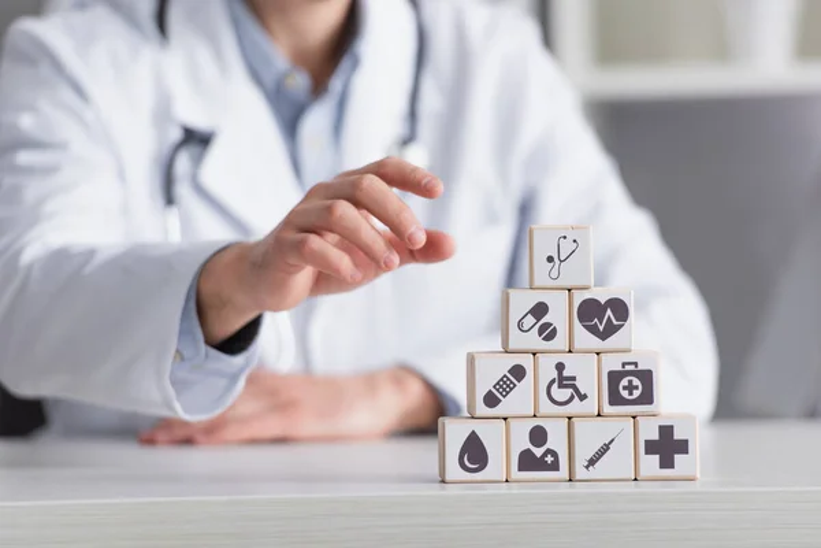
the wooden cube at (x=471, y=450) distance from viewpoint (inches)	33.6
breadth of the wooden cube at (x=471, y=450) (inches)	1.2
